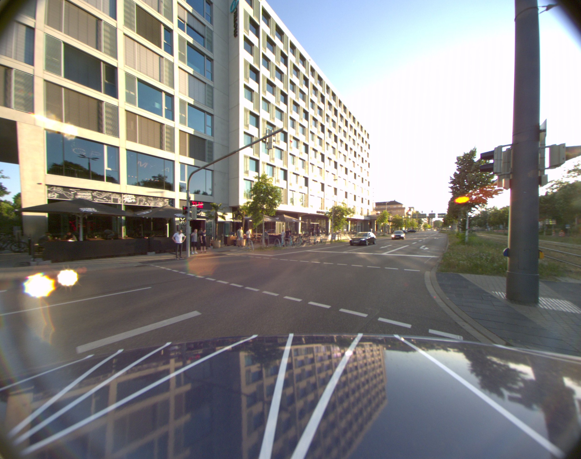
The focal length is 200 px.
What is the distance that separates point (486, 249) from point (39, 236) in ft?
85.4

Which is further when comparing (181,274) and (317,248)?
(317,248)

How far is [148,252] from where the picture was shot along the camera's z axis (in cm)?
1333

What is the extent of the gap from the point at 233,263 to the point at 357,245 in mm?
14720

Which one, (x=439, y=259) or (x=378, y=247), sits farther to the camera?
(x=378, y=247)

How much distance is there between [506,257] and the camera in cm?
417

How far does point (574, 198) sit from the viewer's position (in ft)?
83.5

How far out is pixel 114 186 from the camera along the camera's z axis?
53.3ft

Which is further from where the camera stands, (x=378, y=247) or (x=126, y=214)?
(x=378, y=247)

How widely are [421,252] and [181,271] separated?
50.1 feet

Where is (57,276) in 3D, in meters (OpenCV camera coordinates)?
(-9.75, 1.84, 8.49)

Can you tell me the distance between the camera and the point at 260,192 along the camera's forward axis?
671 inches

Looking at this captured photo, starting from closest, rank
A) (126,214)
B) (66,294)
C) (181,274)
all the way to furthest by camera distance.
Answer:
(66,294) < (181,274) < (126,214)

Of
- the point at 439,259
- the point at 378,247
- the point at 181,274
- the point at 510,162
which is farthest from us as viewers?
the point at 378,247

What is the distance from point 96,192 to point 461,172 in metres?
28.6

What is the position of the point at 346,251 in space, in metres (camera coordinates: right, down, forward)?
(4.42, 1.57, 16.37)

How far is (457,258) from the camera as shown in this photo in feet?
30.8

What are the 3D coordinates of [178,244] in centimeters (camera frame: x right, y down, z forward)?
(-677, 75, 1222)

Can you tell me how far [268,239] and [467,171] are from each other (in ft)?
56.0

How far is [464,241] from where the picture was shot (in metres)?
16.6

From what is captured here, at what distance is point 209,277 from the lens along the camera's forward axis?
7.84 metres

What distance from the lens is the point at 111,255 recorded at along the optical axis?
1185 cm

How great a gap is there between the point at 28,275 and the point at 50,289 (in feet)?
12.9
